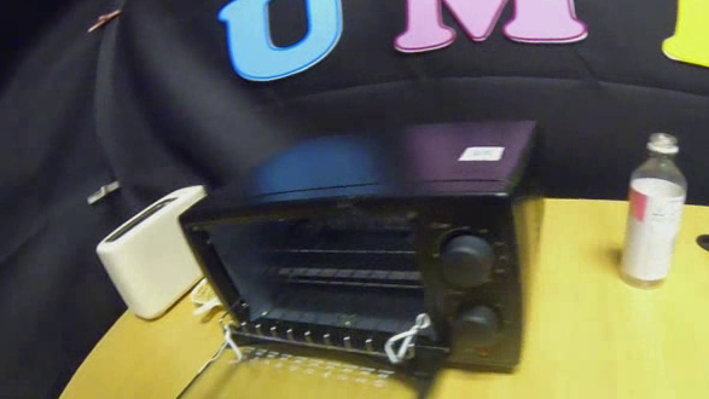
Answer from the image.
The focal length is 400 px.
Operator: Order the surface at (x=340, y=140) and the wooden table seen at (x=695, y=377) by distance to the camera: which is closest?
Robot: That's the wooden table seen at (x=695, y=377).
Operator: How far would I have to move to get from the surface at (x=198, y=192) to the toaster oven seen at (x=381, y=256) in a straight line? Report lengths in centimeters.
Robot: That's roughly 41.4 cm.
